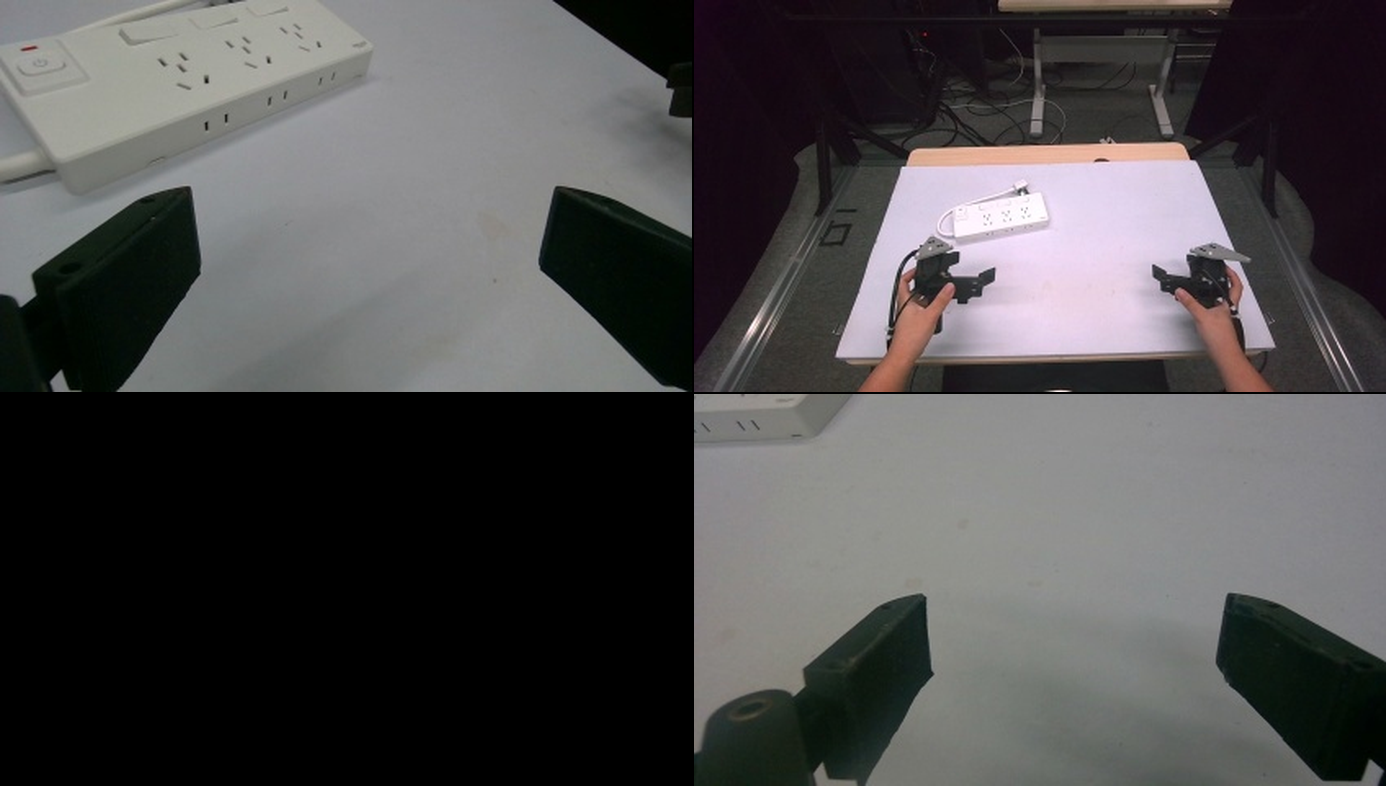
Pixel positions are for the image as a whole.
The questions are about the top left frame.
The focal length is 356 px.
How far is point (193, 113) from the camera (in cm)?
18.6
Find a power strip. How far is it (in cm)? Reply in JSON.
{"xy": [175, 77], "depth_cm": 19.6}
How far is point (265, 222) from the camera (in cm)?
18.6
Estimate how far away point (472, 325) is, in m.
0.18
